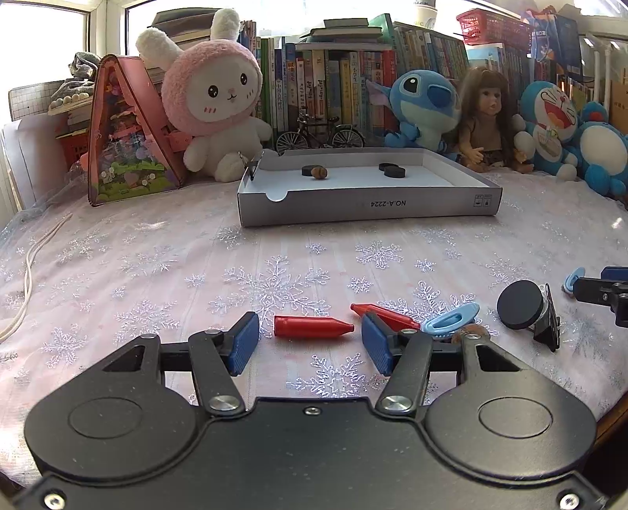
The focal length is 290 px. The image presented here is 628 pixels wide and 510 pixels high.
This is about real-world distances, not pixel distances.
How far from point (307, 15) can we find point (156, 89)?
46.6cm

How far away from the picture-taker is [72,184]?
0.447 meters

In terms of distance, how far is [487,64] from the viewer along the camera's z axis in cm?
51.1

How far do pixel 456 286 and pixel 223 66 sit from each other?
396 millimetres

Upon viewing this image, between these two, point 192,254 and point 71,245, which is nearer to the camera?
point 192,254

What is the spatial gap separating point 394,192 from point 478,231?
0.330 feet

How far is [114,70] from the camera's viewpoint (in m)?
0.306

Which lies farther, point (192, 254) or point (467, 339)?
point (192, 254)

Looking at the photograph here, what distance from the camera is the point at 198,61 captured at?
0.323 m

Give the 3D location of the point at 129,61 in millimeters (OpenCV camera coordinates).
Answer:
(-287, -293, 323)

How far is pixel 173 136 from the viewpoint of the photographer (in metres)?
0.413

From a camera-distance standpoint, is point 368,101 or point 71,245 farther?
point 368,101

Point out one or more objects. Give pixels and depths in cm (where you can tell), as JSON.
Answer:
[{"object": "brown nut", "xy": [481, 331]}, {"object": "light-blue clip", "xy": [451, 319], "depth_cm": 15.6}, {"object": "white cord", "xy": [27, 282]}, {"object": "grey cardboard tray", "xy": [368, 204], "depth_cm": 28.4}]

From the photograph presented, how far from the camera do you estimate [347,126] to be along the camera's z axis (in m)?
0.556

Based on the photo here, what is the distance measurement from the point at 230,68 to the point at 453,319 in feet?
1.351

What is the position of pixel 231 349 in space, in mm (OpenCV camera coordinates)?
(-29, 37, 98)

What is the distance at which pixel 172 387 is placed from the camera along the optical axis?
130mm

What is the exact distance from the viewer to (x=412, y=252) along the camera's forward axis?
0.241 m
